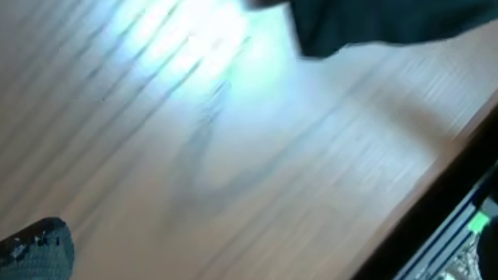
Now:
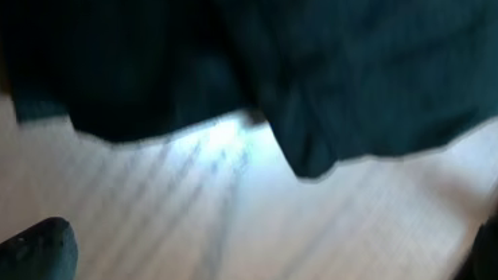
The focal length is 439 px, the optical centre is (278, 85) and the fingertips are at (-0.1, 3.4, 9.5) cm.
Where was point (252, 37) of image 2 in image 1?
out of view
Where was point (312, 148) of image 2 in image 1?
[324, 23]
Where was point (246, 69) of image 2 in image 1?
out of view
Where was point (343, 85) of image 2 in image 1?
out of view
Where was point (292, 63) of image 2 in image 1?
out of view
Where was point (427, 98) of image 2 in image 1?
out of view
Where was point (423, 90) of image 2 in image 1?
out of view
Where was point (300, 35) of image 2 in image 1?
out of view
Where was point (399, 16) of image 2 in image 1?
out of view
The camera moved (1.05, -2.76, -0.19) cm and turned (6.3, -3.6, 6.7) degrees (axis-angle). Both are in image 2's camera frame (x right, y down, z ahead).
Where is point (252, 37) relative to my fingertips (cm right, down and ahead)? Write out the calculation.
Match in image 1: out of view, so can't triangulate
Estimated depth ≈ 11.8 cm
Right of the camera = (x − centre x) × depth ÷ focal length = (252 − 278) × 11.8 ÷ 439 = -0.7 cm
Down from the camera = (y − centre y) × depth ÷ focal length = (37 − 85) × 11.8 ÷ 439 = -1.3 cm
From the fingertips = (right, down, depth) − fingertips = (-0.7, -1.3, 11.8) − (-0.1, 3.4, 9.5) = (-0.6, -4.7, 2.3) cm
Between the fingers? no
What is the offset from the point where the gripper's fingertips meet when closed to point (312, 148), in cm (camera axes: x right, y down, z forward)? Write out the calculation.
Match in image 1: (324, 23)
Lens distortion: small
Corrected for the turn = (324, 23) rotated by (-6.3, 3.6, -6.7) degrees = (347, 65)
Shift in y = 65 − 148 = -83 px
Pixels from centre = 65 − 85 = -20 px
Depth = (focal length × move down − pixels from centre × move ahead) ÷ shift = (439 × (-2.76) − (-20) × (-0.19)) ÷ (-83) = (-1211.64 − 3.8) ÷ (-83) = -1215.44 ÷ (-83) = 14.6 cm
Right of the camera = (x − centre x) × depth ÷ focal length = (312 − 278) × 14.6 ÷ 439 = 1.1 cm
Down from the camera = (y − centre y) × depth ÷ focal length = (148 − 85) × 14.6 ÷ 439 = 2.1 cm
From the fingertips = (right, down, depth) − fingertips = (1.1, 2.1, 14.6) − (-0.1, 3.4, 9.5) = (1.2, -1.3, 5.1) cm
Between the fingers? no
